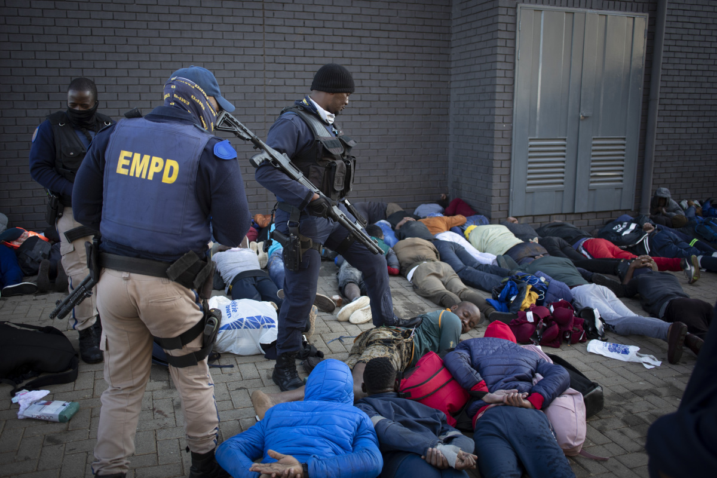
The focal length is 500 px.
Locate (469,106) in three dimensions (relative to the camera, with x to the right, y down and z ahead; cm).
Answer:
(179, -214, 799)

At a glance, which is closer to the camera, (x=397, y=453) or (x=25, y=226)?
(x=397, y=453)

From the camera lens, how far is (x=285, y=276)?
3.46 meters

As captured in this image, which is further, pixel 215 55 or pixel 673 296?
pixel 215 55

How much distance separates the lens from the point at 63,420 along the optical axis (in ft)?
9.84

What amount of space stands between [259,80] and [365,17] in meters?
1.98

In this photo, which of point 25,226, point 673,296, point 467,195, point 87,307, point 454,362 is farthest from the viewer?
point 467,195

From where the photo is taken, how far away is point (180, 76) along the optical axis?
2422 mm

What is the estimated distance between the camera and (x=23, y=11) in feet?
20.9

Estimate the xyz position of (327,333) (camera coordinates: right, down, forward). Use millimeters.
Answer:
(-277, 846, 4469)

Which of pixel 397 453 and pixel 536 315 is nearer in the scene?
pixel 397 453

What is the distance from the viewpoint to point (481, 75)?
7.60 meters

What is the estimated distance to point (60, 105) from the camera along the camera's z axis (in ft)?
21.8

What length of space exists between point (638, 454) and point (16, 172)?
24.9ft

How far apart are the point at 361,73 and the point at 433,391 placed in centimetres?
613

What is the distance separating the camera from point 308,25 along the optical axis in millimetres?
7551

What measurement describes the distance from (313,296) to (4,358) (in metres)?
2.10

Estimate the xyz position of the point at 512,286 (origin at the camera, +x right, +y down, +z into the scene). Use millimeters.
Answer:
(1524, 471, 4926)

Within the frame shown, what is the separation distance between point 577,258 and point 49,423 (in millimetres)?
5843

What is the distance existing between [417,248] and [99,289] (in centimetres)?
422

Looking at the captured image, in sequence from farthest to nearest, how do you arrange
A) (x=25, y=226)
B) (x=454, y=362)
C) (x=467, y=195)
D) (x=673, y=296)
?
1. (x=467, y=195)
2. (x=25, y=226)
3. (x=673, y=296)
4. (x=454, y=362)

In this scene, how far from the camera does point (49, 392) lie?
3350mm

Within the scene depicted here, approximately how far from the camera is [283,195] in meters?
3.25
